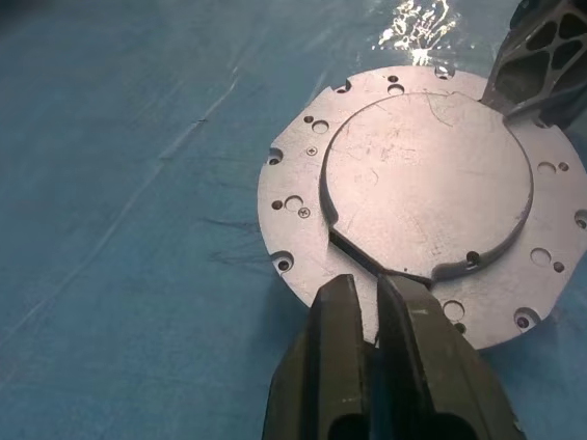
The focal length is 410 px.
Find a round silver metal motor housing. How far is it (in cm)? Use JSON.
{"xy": [398, 175], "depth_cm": 11.7}
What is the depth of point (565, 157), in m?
0.12
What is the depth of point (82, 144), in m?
0.23
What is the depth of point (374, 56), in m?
0.27
